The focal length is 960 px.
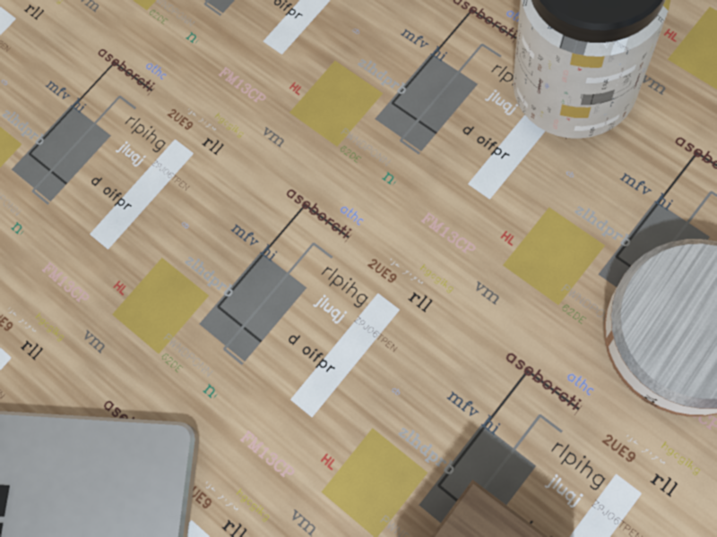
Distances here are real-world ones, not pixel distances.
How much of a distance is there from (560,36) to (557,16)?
1.5 cm

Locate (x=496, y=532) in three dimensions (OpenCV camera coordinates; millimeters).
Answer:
(60, 116, 418)

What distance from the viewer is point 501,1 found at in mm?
563

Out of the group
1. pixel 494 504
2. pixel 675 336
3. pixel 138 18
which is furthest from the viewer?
pixel 138 18

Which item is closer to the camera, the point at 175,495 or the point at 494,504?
the point at 494,504

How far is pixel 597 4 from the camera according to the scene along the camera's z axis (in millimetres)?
426

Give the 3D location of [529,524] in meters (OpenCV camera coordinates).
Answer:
(0.075, 0.112, 0.418)

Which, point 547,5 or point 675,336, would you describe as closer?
point 547,5

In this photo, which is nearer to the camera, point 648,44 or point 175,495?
point 648,44

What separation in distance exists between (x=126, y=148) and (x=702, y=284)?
1.077ft

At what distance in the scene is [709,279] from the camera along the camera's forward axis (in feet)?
1.527

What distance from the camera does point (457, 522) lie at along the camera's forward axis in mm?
421

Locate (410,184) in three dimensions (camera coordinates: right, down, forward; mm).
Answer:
(29, -47, 535)

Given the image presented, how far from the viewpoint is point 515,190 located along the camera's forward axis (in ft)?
1.730

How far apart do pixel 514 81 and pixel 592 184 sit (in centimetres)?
7.1

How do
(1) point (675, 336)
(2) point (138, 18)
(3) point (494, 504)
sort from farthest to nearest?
(2) point (138, 18), (1) point (675, 336), (3) point (494, 504)

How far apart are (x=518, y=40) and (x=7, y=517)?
0.359 meters

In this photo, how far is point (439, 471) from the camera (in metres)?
0.487

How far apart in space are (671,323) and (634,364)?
0.090ft

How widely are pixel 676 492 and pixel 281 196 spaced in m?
0.261

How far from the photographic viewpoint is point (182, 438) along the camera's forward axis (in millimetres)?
495

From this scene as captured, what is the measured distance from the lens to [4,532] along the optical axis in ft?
1.609

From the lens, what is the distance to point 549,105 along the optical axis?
49.9 cm
